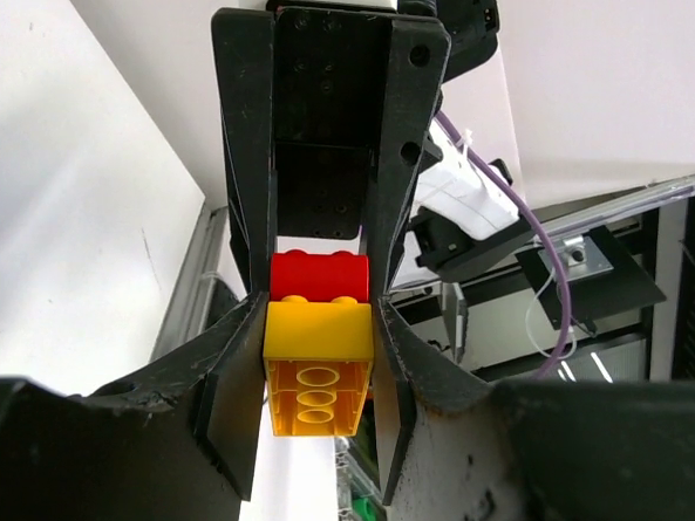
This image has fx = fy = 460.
What's the depth to pixel (397, 356) in centimetres? No need to be exact. Format: JSON Answer: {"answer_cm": 10}
If you measured straight from pixel (639, 335) to pixel (238, 25) with a ruler, what would you get in centimetres? No need to be exact. Format: JSON Answer: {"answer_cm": 487}
distance from camera to pixel (238, 25) in centimetres? No need to be exact. Format: JSON Answer: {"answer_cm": 15}
distance camera pixel (639, 335)
(in centimetres) No need to be exact. Format: JSON Answer: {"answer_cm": 416}
Looking at this photo, what's the depth of pixel (361, 48) in centimetres? No need to be exact. Format: JSON Answer: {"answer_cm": 17}
